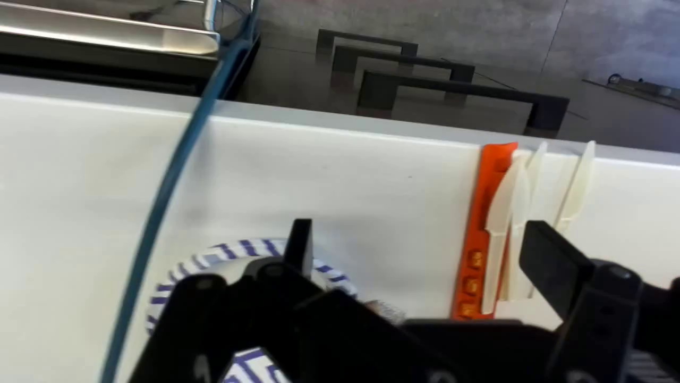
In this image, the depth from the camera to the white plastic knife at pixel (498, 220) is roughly 11.7 inches.
